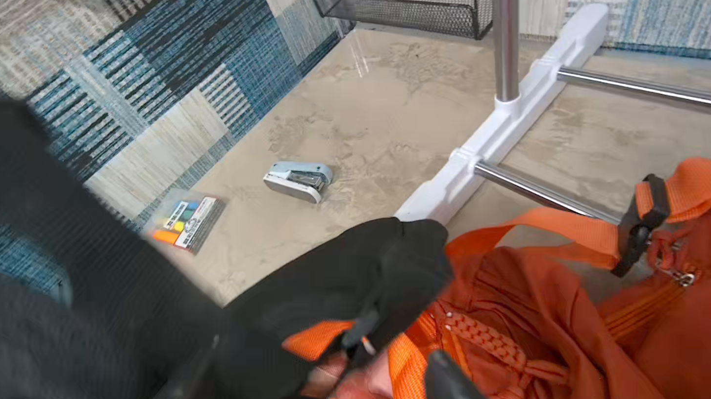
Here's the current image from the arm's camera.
**Question:** What's the left-right separation from the fingertips to the bag at pixel (646, 387)? A rough figure will do.
**Answer:** Probably 17 centimeters right.

**Question:** What's the approach-axis offset to the bag at pixel (646, 387) from the fingertips? A rough figure will do.
**Answer:** Approximately 5 centimeters.

**Question:** up or down, tool frame, gripper line to the bag at pixel (646, 387), how far
A rough figure will do.
**Answer:** 8 centimeters down.

